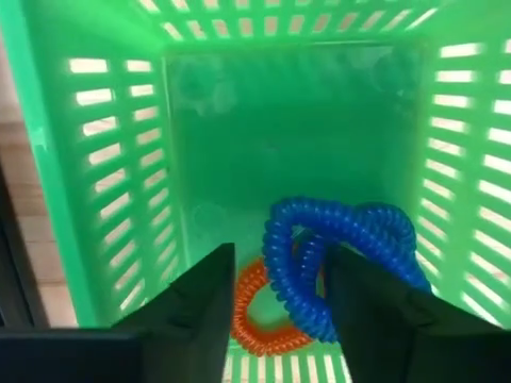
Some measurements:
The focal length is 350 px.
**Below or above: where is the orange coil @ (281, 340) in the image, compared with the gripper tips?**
below

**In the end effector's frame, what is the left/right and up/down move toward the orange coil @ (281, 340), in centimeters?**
0.3 cm right; 5.1 cm down

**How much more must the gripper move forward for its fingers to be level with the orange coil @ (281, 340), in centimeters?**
1.7 cm

